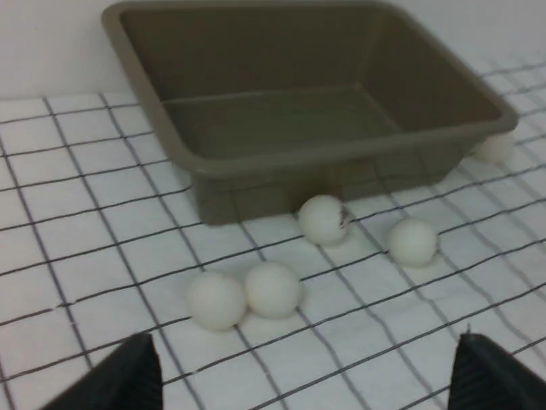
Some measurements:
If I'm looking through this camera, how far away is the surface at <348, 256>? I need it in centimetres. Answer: 47.5
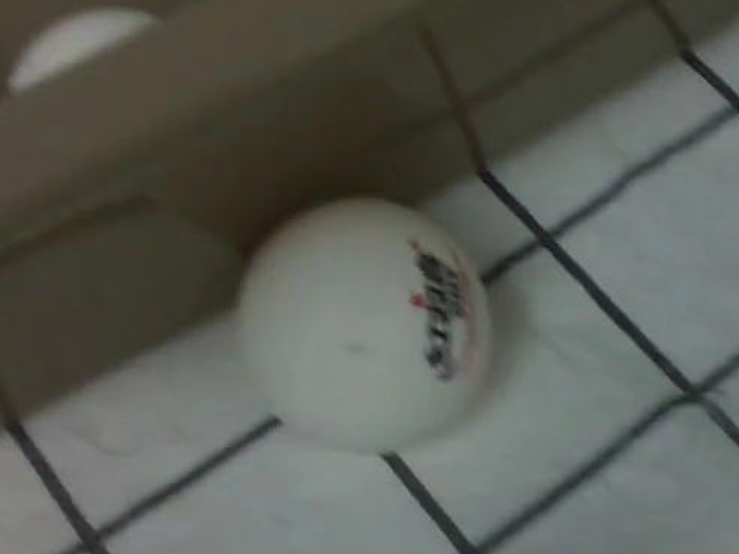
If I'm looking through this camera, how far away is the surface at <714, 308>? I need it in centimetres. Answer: 23.3
